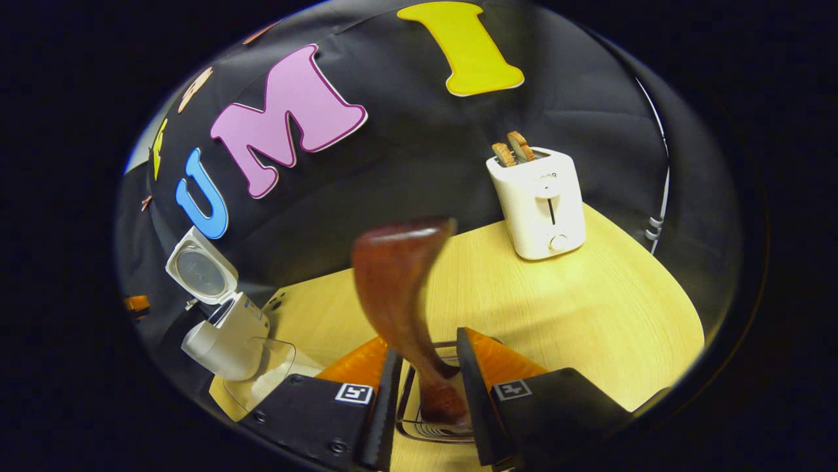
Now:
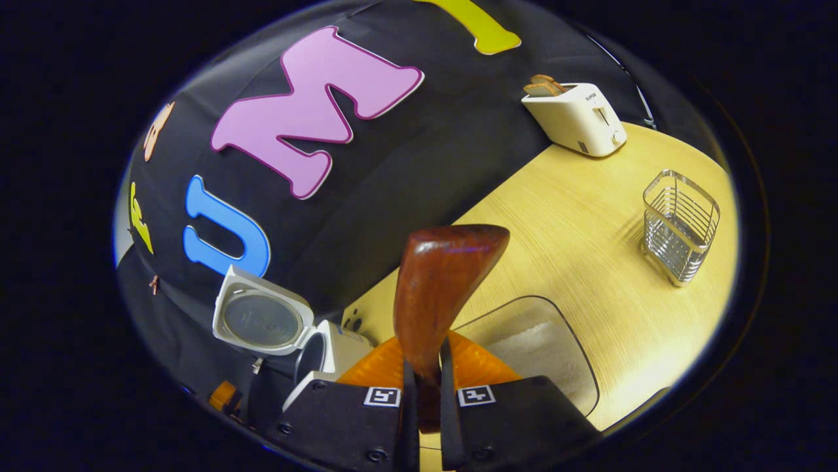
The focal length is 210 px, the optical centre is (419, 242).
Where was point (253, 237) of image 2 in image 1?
[219, 209]
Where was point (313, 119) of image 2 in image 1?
[271, 139]
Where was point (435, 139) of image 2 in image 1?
[365, 182]
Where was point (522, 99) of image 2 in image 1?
[488, 160]
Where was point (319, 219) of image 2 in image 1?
[263, 216]
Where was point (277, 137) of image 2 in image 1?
[247, 146]
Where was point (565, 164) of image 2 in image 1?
[490, 250]
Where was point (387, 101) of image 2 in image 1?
[327, 138]
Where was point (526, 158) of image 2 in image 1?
[469, 226]
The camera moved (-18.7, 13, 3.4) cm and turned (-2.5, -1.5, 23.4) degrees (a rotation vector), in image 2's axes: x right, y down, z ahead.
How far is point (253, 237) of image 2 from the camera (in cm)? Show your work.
Same point in image 1: (219, 209)
Lens distortion: too large to triangulate
Depth ~ 38.0 cm
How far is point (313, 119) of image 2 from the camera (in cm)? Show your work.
Same point in image 1: (271, 139)
Lens distortion: too large to triangulate
Depth ~ 27.6 cm
